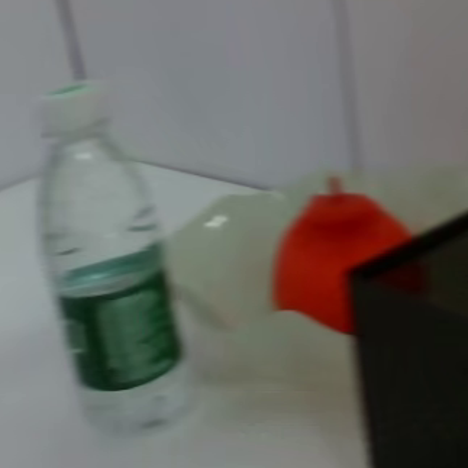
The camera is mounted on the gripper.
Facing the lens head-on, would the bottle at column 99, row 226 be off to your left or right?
right
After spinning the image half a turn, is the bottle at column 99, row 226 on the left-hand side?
no
